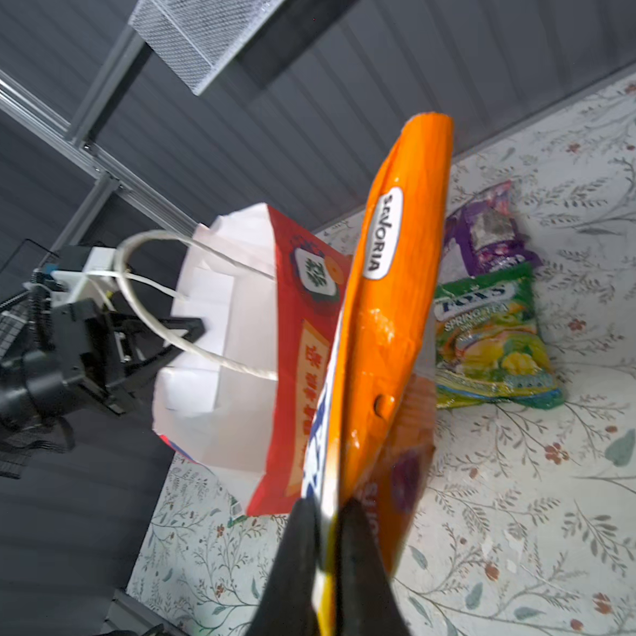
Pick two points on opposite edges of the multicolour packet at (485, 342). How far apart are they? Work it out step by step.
Actual size ≈ 14.1 cm
Opposite edges: (471, 278), (499, 399)
Size in pixels = √((499 − 471)² + (399 − 278)²) = 124 px
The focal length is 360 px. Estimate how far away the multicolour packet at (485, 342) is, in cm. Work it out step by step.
Depth = focal length × actual size / size in pixels = 360 × 14.1 / 124 = 40.9 cm
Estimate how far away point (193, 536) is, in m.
0.625
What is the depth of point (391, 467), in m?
0.093
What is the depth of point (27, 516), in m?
0.628
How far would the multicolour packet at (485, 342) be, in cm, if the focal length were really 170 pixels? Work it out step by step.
Depth = focal length × actual size / size in pixels = 170 × 14.1 / 124 = 19.3 cm
